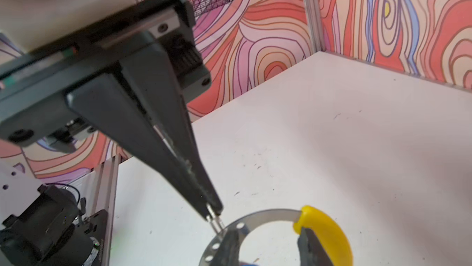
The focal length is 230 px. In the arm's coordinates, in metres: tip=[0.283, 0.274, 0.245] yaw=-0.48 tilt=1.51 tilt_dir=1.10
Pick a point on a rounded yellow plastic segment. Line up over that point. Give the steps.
Rounded yellow plastic segment: at (315, 220)
Where the gripper would land: below the picture
Offset right in the picture ≈ 0.021 m
Offset up in the picture ≈ 0.029 m
Picture right, in the arm's axes = (cos(yaw), sin(yaw)) = (cos(-0.48), sin(-0.48)) = (0.887, -0.462)
Picture up, in the arm's axes = (-sin(yaw), cos(yaw)) = (0.462, 0.887)
Move = offset right × picture right + offset up × picture up = 0.021 × (0.887, -0.462) + 0.029 × (0.462, 0.887) = (0.032, 0.016) m
Goal = tip + move = (0.283, 0.274) + (0.032, 0.016) = (0.315, 0.290) m
Distance to move = √(0.032² + 0.016²) = 0.036 m
Lined up before moving (within 0.02 m)? 0.036 ≥ 0.02, so no
